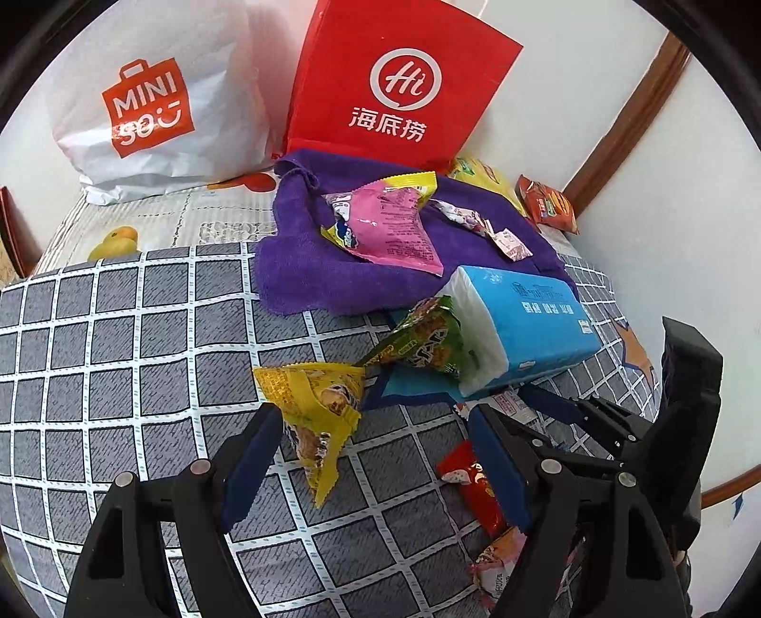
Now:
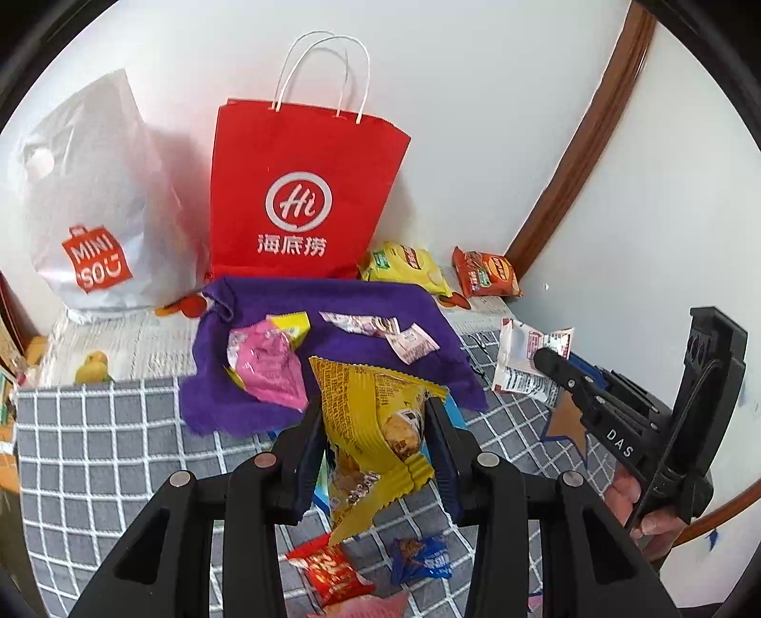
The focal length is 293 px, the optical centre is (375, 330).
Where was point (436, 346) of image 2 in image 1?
[530, 252]
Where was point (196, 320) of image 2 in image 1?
[265, 192]
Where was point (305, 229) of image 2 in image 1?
[407, 109]
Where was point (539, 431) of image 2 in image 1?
[620, 356]
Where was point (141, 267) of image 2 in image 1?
[210, 116]
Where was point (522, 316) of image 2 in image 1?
[581, 253]
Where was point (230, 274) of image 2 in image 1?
[310, 148]
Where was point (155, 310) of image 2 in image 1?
[208, 185]
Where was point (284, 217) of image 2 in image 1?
[388, 92]
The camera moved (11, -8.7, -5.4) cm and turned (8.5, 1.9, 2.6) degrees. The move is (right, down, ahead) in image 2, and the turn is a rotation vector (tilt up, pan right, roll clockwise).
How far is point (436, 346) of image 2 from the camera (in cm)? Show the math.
Match in image 1: (530, 252)
Lens distortion: too large to triangulate
Estimated depth ≈ 43.5 cm
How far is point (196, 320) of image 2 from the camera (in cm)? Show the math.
Match in image 1: (265, 192)
Lens distortion: too large to triangulate
Estimated depth ≈ 35.0 cm
